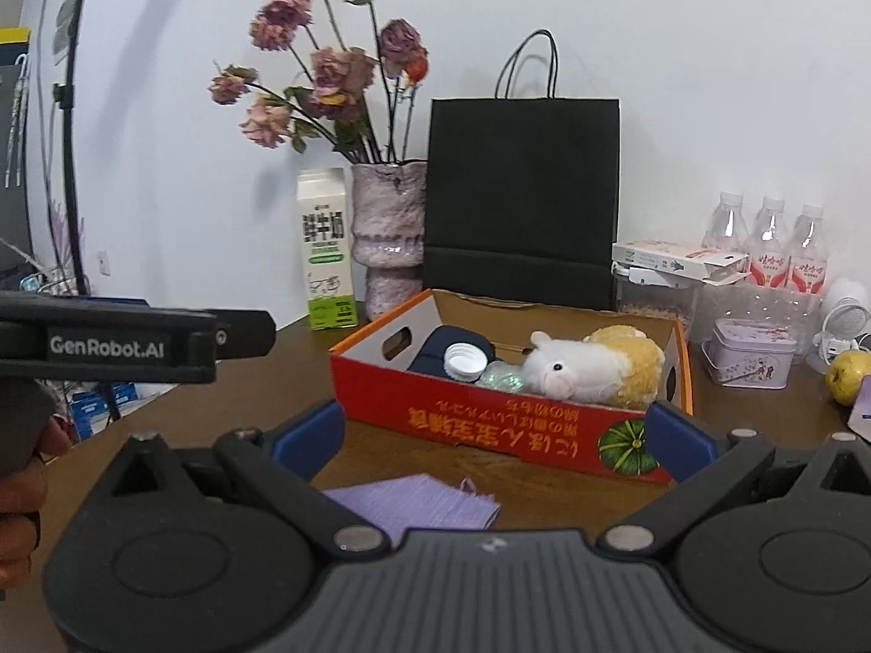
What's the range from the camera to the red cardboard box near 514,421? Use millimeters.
Approximately 371 mm.
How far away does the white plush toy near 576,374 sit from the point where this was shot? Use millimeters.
353 mm or so.
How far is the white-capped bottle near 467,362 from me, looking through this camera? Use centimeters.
The camera is 44.2 cm from the white-capped bottle near 467,362.
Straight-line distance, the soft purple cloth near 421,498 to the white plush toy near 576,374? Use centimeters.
Roughly 15.2 cm in a straight line.
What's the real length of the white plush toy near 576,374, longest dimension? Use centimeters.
close to 8.1 cm
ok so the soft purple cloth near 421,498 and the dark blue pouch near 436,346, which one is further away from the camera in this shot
It would be the dark blue pouch.
